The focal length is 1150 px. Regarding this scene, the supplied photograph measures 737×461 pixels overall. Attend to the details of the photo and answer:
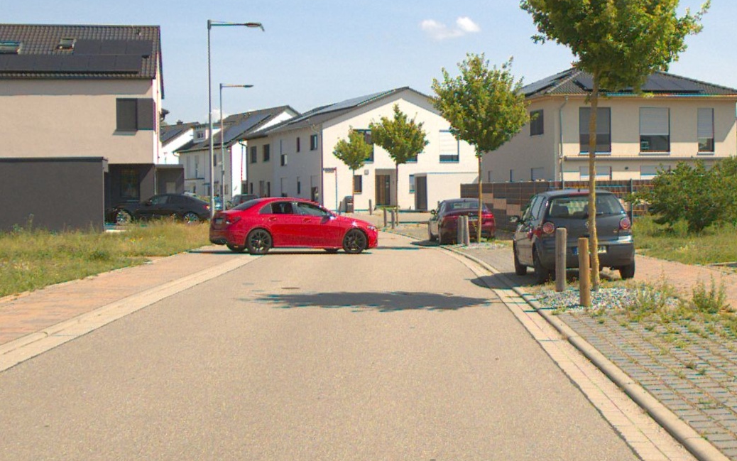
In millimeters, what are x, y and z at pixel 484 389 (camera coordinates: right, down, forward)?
(906, 1178, 8919)

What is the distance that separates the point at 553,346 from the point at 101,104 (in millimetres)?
42974

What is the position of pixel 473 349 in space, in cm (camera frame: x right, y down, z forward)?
(103, 111, 1122)

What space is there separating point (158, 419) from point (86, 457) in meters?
1.02

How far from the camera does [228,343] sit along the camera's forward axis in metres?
11.7

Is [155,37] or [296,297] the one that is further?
[155,37]

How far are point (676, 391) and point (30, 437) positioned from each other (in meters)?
4.56

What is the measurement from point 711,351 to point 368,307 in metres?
5.69

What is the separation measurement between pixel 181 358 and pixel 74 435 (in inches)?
129

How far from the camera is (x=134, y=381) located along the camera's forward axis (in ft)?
30.6

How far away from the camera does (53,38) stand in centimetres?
5494

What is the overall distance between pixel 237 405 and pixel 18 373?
7.72 feet

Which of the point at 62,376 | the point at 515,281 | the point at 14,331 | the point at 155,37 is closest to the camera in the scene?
the point at 62,376

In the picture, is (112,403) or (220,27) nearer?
(112,403)

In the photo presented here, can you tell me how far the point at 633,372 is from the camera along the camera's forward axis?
9410 millimetres

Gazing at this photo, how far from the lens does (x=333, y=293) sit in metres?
17.2

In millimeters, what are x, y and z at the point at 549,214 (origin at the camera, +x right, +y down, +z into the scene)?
(2934, -239, 18457)

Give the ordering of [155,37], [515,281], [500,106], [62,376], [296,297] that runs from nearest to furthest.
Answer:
1. [62,376]
2. [296,297]
3. [515,281]
4. [500,106]
5. [155,37]

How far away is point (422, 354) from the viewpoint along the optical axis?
1091 cm

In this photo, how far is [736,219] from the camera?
3383 centimetres

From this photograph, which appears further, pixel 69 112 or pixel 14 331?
pixel 69 112

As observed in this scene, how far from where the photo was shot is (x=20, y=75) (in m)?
51.1

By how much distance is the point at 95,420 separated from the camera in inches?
305
